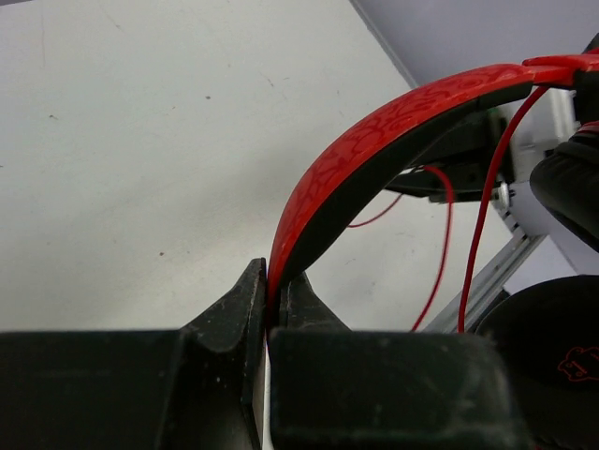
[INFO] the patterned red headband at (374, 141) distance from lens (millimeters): 97
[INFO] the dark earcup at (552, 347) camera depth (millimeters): 147
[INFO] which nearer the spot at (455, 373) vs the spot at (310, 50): spot at (455, 373)
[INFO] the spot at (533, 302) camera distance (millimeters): 158
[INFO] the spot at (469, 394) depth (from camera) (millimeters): 31
